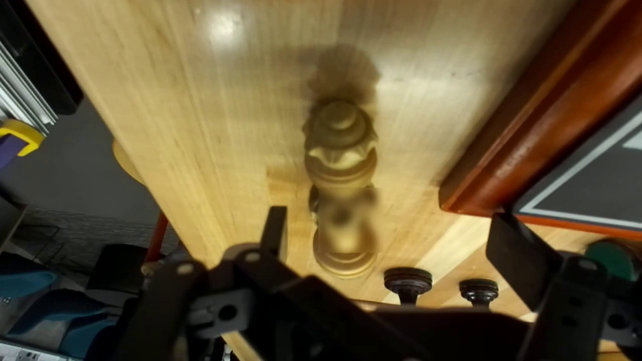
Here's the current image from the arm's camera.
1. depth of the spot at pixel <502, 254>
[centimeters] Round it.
Approx. 15 centimetres
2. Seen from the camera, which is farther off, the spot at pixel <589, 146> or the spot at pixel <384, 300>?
The spot at pixel <384, 300>
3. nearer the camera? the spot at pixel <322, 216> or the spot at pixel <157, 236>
The spot at pixel <322, 216>
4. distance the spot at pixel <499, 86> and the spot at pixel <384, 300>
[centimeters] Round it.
Approx. 27 centimetres
